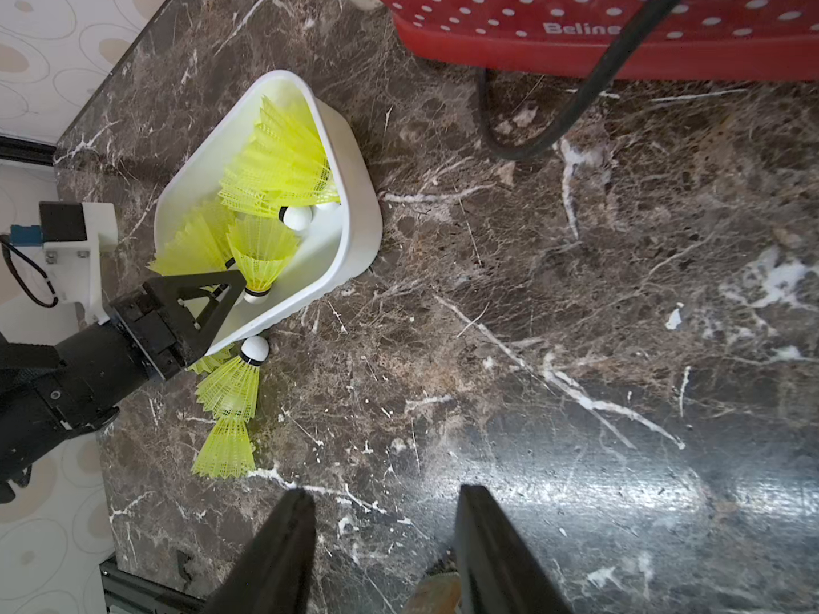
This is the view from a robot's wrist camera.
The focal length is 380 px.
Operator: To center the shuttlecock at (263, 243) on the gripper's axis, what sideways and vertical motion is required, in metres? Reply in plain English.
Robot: The in-plane displacement from the gripper axis to the shuttlecock at (263, 243) amounts to 0.118 m to the left and 0.040 m down.
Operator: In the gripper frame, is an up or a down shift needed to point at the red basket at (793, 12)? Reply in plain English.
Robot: In the gripper's own frame, pointing straight at the red basket at (793, 12) requires the gripper to move up.
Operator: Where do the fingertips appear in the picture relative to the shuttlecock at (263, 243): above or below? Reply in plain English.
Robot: In the picture, the fingertips are below the shuttlecock at (263, 243).
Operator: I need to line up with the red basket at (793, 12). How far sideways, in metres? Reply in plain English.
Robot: The side offset from the fingertips to the red basket at (793, 12) works out to 0.154 m to the right.
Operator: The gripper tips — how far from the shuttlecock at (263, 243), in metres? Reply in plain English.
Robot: Measured at the fingertips, my distance to the shuttlecock at (263, 243) is 0.307 m.
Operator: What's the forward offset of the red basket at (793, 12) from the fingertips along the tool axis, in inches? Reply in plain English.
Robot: The remaining forward travel before the fingers are even with the red basket at (793, 12) is 4.4 in.
